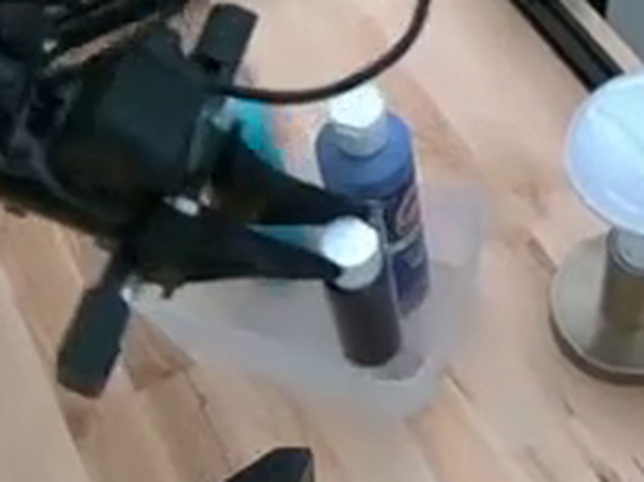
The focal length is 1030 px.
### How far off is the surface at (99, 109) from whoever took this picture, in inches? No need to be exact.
Estimated at 16 in.

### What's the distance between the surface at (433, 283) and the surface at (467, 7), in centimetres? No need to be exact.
24 cm or so.

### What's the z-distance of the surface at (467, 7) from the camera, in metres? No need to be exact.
0.77 m from the camera.

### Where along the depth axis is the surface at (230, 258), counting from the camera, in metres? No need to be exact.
I'd say 0.45 m.

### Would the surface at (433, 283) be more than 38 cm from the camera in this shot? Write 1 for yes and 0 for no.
1

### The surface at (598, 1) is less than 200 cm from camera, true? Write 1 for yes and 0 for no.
1

